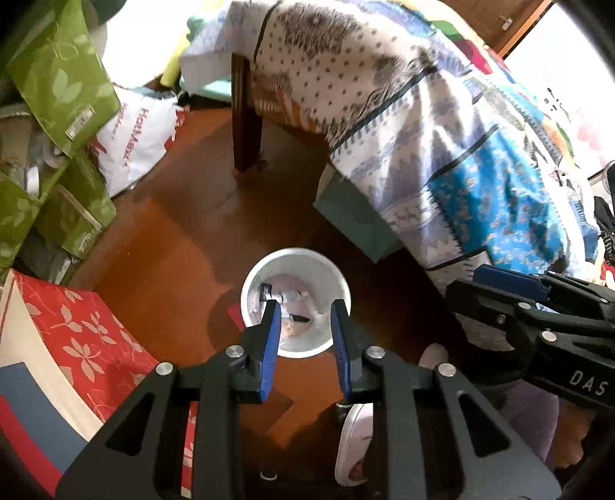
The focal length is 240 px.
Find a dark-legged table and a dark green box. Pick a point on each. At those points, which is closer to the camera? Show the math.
Dark-legged table: pixel (246, 127), depth: about 45.5 cm
Dark green box: pixel (354, 219), depth: about 58.2 cm
Compare the depths: 45.5 < 58.2
Answer: dark-legged table
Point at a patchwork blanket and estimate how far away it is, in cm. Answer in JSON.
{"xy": [442, 146], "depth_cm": 22.9}
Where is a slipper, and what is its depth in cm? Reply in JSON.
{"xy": [356, 442], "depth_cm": 37.3}
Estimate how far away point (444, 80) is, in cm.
18.1
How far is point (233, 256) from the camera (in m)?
0.562
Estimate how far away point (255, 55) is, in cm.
25.4
